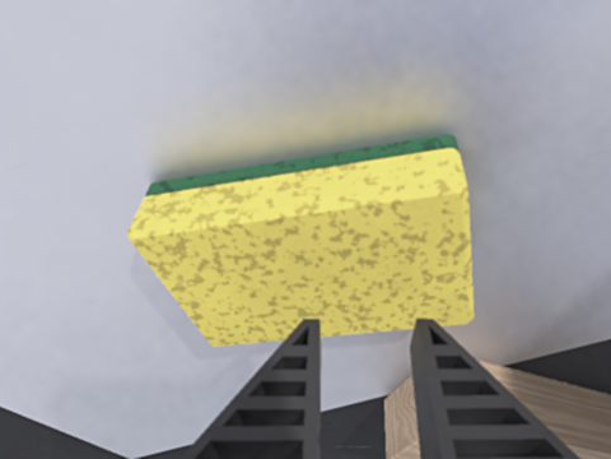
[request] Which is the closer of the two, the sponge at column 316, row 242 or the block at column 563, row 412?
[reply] sponge
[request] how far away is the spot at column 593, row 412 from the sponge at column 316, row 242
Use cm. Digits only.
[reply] 18.6
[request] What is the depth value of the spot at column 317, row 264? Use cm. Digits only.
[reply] 14.8
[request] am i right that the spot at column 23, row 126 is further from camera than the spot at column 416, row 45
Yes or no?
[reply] Yes.
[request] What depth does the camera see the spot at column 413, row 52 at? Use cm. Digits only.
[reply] 12.3
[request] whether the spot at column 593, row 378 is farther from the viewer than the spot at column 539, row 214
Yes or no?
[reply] Yes.
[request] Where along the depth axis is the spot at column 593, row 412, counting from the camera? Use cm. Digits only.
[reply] 22.9
